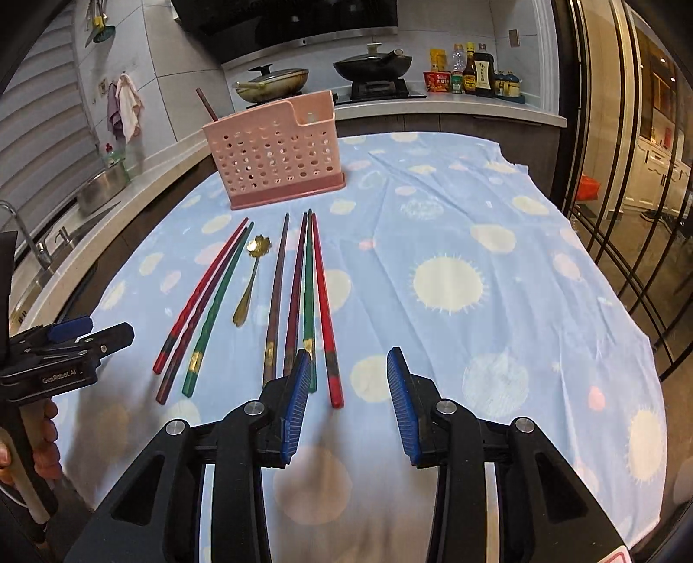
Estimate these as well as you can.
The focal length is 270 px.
From the lens, the pink perforated utensil holder at pixel (280, 159) is about 32.9 cm away.
The gold spoon at pixel (250, 277) and pixel (458, 305) differ in depth, and the closer of them is pixel (458, 305).
As the crow flies, pixel (380, 147) to pixel (282, 518) is 57.8 cm.
The range from the camera to pixel (282, 518) is 10.7 cm.
In the depth comparison of pixel (301, 269) and pixel (380, 147), the closer one is pixel (301, 269).
In this photo, of pixel (359, 413) and pixel (286, 108), the one closer to the camera is pixel (359, 413).
The depth of pixel (464, 73) is 83.0 cm.
distance from the pink perforated utensil holder at pixel (280, 159) to the gold spoon at pixel (250, 277) is roughly 18.3 cm
